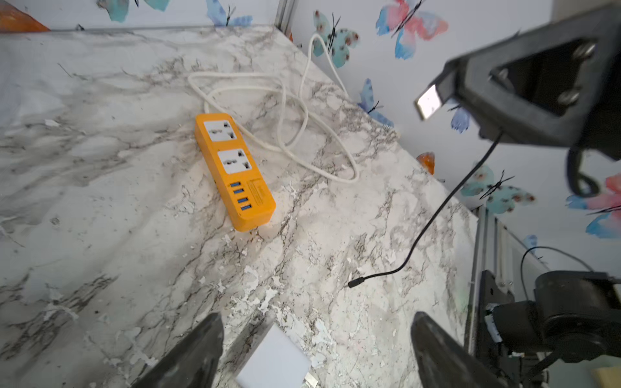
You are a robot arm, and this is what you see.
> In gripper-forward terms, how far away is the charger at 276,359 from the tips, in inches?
about 2.0 inches
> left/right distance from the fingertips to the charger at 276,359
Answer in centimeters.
3.4 centimeters left
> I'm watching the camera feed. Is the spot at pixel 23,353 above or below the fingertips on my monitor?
below
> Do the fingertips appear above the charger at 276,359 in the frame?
yes
